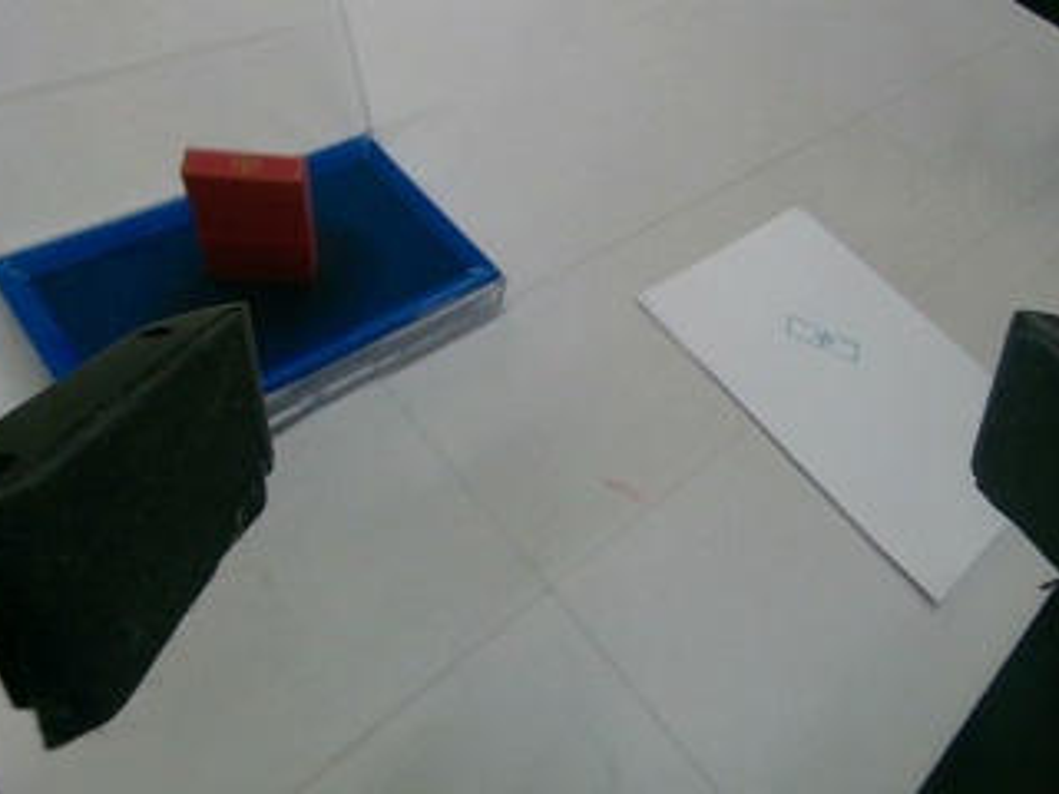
Query: Can the hand, opened 8 cm, get around the red block near [249, 190]? Yes or no?
Result: yes
Query: Does the white paper sheet near [838, 365] or the blue tray near [91, 286] sit farther from the camera? Answer in a sentence.
Result: In terms of distance to the camera, between the white paper sheet near [838, 365] and the blue tray near [91, 286] the larger belongs to the white paper sheet.
Query: What's the distance to the red block near [249, 190] from the camera position? Answer in a sentence.
Result: The depth of the red block near [249, 190] is 20.3 cm.
Query: The white paper sheet near [838, 365] is how far from the red block near [249, 190]? Answer in a sentence.
Result: The red block near [249, 190] and the white paper sheet near [838, 365] sit about 21.6 cm from each other.
